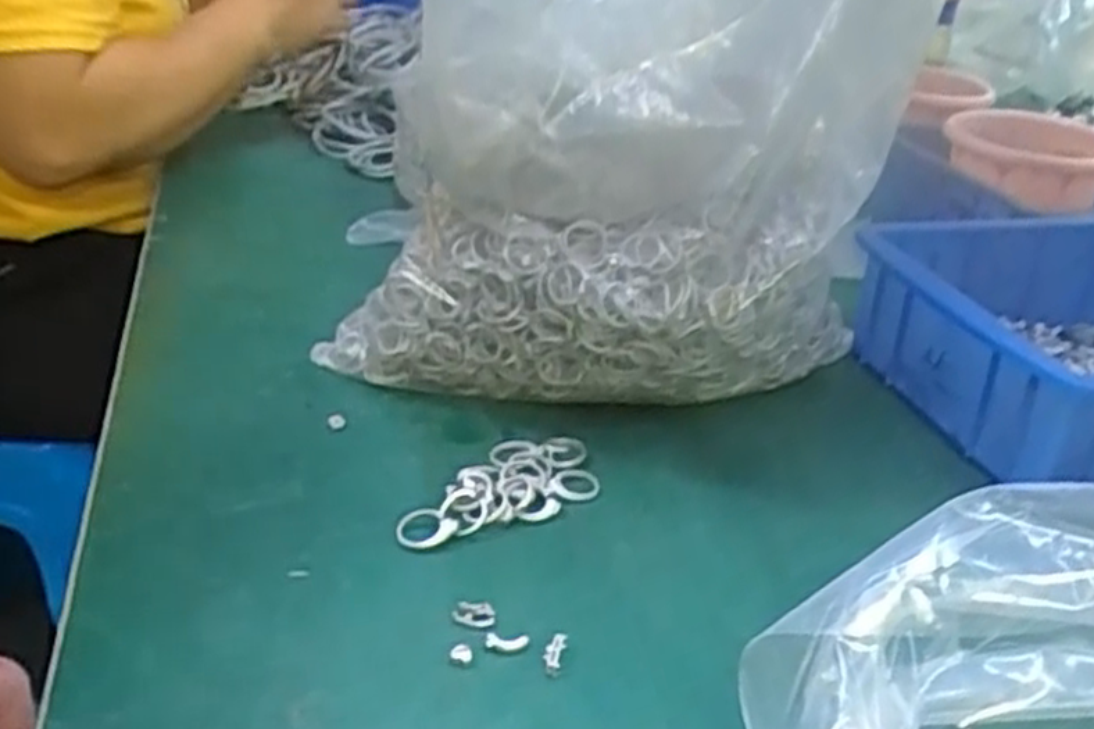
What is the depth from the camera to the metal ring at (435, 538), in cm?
43.3
